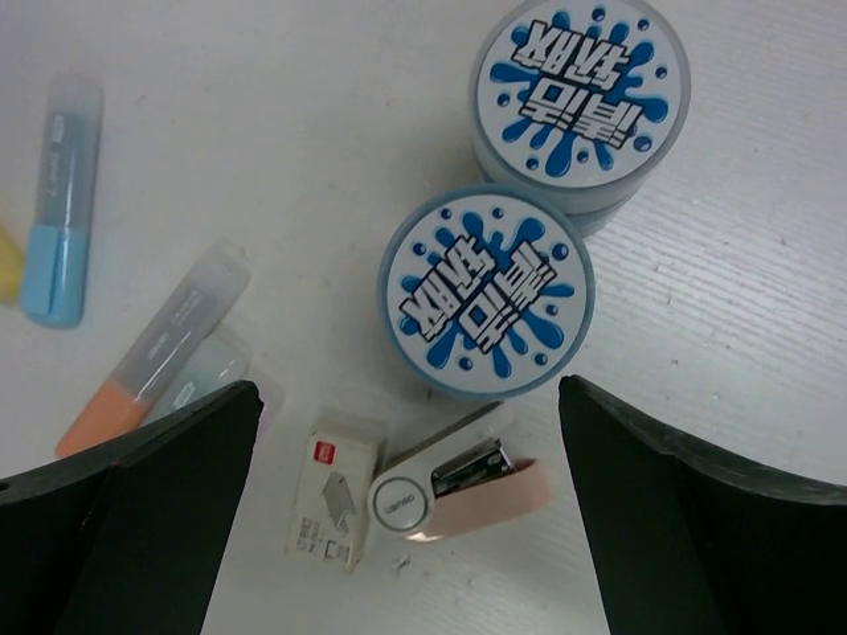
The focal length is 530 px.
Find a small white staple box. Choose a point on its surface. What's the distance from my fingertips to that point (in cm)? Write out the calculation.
Where the fingertips would meet: pixel (407, 389), depth ≈ 14.9 cm
Small white staple box: pixel (327, 532), depth ≈ 21.7 cm
Forward = object depth − fingertip depth = 21.7 − 14.9 = 6.8 cm
Right of the fingertips ≈ -3.6 cm
Down from the fingertips ≈ 6.9 cm
Total distance = √(forward² + right² + down²) = √(6.8² + (-3.6)² + 6.9²) = 10.3 cm
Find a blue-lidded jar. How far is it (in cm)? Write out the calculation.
Pixel: (486, 283)
Edge pixels: (391, 339), (583, 243)
Size in the image = √((583 − 391)² + (339 − 243)²) = 215 px
Real size ≈ 6.4 cm
Depth = focal length × real size / size in the image = 530 × 6.4 / 215 = 15.8 cm
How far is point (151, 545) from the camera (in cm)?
9.1
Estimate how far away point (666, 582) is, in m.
0.08
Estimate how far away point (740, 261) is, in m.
0.21
